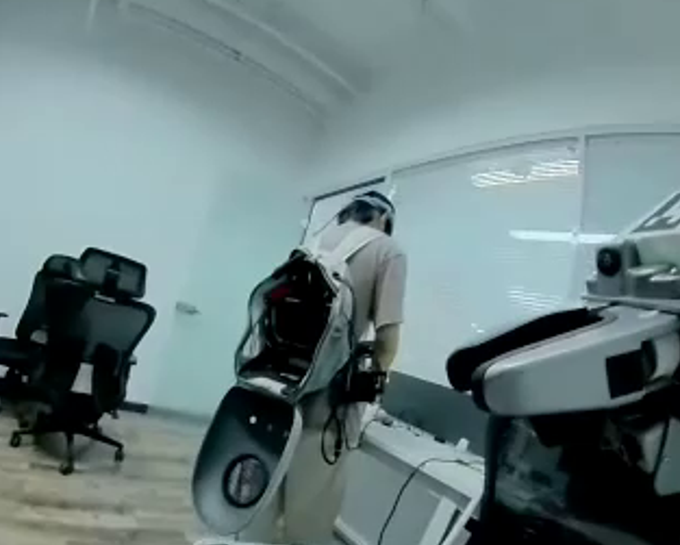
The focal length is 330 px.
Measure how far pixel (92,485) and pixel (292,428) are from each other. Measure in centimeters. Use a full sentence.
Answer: The distance separating pixel (92,485) and pixel (292,428) is roughly 128 cm.
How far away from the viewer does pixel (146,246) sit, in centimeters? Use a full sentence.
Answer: Measured from the camera, pixel (146,246) is 243 cm away.
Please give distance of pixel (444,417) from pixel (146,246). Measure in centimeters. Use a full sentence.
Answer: The estimated distance from pixel (146,246) to pixel (444,417) is 245 cm.
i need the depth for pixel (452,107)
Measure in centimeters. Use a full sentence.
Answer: By my estimate, pixel (452,107) is 232 cm from the camera.
